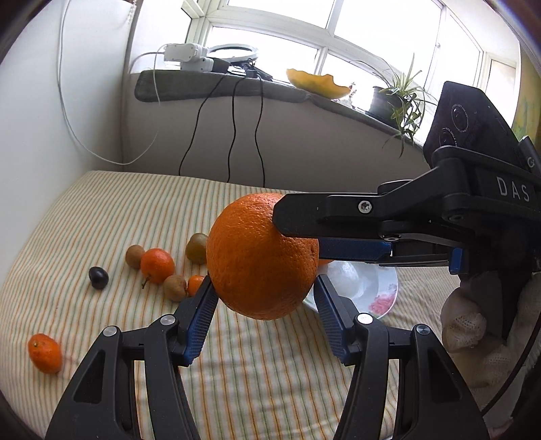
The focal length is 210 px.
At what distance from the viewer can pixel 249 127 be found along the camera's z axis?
45.3 centimetres

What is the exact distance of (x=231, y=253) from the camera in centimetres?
9.7

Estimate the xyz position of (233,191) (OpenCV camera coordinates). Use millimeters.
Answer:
(-58, -58, 360)

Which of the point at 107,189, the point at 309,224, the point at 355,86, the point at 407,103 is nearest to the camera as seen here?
the point at 309,224

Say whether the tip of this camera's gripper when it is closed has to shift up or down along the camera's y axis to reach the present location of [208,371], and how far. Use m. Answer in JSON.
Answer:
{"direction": "down", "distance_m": 0.091}

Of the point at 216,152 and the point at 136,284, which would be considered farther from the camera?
the point at 216,152

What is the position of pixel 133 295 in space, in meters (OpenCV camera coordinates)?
(-0.137, 0.074, 0.173)

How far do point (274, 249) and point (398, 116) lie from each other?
1.801ft

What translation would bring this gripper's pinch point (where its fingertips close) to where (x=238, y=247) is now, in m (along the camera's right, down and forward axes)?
(-0.013, -0.024, -0.034)

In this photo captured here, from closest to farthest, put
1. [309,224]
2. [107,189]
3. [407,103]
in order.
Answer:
[309,224], [107,189], [407,103]

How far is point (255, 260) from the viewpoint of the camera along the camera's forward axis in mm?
94

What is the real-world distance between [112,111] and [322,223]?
547mm

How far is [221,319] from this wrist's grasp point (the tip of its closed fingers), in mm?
87

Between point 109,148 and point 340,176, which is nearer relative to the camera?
point 109,148

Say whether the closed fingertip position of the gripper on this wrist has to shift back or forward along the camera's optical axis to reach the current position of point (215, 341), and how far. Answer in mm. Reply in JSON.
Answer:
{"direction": "forward", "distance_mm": 33}

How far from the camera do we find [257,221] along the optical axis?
3.94 inches

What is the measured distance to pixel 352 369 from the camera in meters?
0.160

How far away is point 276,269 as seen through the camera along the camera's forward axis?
3.73 inches

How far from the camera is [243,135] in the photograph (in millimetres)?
465

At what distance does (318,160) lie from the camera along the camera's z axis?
544 mm

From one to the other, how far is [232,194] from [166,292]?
8.51 inches

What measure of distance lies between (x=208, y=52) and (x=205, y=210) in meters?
0.816

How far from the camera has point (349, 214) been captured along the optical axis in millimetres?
71

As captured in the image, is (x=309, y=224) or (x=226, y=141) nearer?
(x=309, y=224)

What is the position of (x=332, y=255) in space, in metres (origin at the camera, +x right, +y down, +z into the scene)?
(0.045, 0.021, 0.136)

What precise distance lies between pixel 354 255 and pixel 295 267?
0.185ft

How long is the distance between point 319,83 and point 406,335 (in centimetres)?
52.9
